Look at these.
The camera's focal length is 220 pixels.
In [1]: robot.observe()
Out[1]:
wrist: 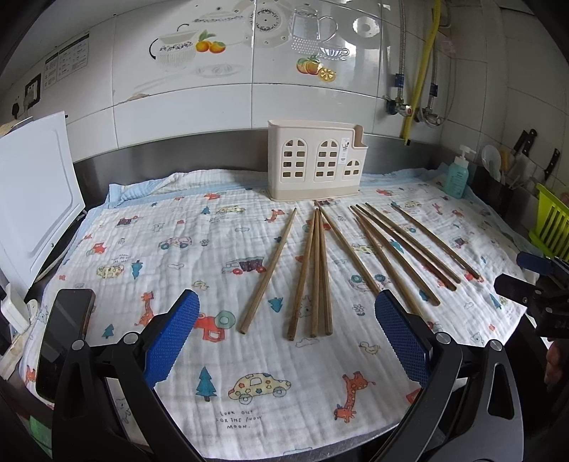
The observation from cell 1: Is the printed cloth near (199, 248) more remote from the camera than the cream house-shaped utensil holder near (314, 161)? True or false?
False

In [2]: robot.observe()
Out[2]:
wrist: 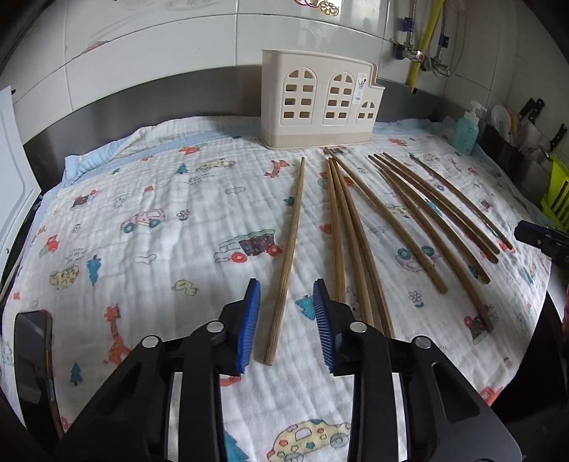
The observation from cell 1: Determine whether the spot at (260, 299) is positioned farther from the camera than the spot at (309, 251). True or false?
False

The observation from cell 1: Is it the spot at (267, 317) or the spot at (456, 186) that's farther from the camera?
The spot at (456, 186) is more distant.

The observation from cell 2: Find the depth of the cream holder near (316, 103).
The depth is 0.258 m.

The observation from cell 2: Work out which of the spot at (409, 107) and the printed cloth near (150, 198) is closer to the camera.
The printed cloth near (150, 198) is closer.

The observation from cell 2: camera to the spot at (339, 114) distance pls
Depth: 0.281 m.

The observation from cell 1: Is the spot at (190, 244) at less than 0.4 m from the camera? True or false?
True

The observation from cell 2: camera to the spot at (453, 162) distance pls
It's about 0.354 m away.

